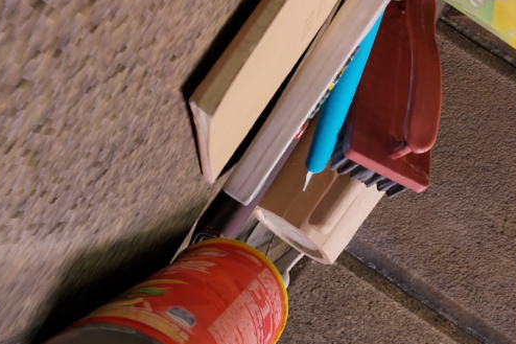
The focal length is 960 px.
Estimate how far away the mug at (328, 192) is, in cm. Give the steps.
Endpoints: (312, 123), (331, 263)
Physical size: about 10.6 cm
Size in the image = sqrt((331 - 312)^2 + (263 - 123)^2) = 141 px
Depth = focal length * physical size / size in the image = 960 * 10.6 / 141 = 72.2 cm
